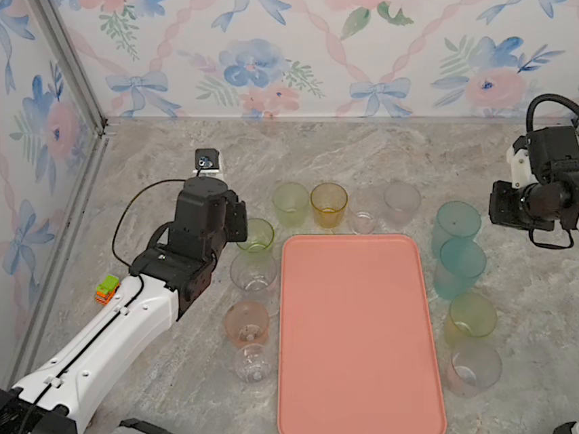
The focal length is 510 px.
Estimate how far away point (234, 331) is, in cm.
88.5
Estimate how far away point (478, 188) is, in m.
1.130
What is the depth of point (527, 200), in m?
0.743
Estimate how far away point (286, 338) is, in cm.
89.6
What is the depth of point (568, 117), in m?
1.295
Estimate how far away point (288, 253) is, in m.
1.004
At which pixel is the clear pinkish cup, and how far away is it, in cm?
(474, 367), 86.5 cm
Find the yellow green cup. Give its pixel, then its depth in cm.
(476, 317), 83.7 cm
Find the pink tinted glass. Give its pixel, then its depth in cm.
(245, 321), 88.7 cm
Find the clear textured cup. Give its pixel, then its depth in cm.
(403, 201), 100.0 cm
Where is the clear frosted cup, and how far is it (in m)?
(365, 215), 1.061 m
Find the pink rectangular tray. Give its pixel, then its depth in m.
(358, 365), 0.856 m
